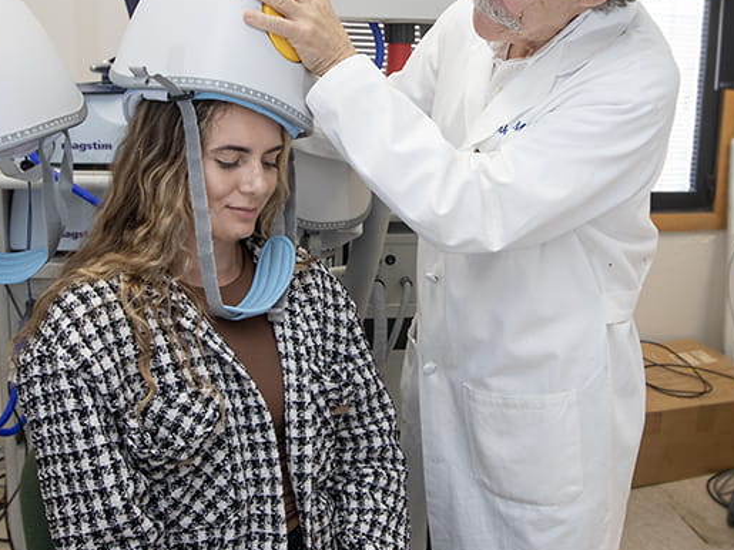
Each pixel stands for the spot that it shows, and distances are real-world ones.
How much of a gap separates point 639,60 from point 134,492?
32.1 inches

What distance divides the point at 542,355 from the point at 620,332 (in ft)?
0.42

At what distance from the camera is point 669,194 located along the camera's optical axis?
339 centimetres

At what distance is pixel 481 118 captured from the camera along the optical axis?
1.24 metres

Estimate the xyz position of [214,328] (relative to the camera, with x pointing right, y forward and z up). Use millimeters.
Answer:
(-194, 1091, -68)

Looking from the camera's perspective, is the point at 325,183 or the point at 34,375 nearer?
the point at 34,375

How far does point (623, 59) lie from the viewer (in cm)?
116

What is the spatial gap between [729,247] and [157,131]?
272cm

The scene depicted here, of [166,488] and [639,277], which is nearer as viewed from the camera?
[166,488]

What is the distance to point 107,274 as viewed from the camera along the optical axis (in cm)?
103

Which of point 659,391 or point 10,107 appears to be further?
point 659,391

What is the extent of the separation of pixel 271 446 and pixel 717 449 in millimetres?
2227

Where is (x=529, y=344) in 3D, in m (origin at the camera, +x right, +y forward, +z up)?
(0.21, 1.19, -0.09)

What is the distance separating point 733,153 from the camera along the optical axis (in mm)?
3269

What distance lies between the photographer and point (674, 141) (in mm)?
3374

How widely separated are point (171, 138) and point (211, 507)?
455mm

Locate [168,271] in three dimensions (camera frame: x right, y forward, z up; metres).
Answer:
(-0.25, 1.09, 0.00)

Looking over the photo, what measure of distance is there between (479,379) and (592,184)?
310 mm

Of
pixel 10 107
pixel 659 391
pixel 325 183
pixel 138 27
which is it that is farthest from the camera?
pixel 659 391

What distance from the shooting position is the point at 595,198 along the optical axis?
3.72 feet

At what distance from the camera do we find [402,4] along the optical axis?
126 cm

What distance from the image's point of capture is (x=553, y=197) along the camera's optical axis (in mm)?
1075

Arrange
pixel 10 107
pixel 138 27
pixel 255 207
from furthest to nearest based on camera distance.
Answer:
pixel 255 207 > pixel 138 27 > pixel 10 107
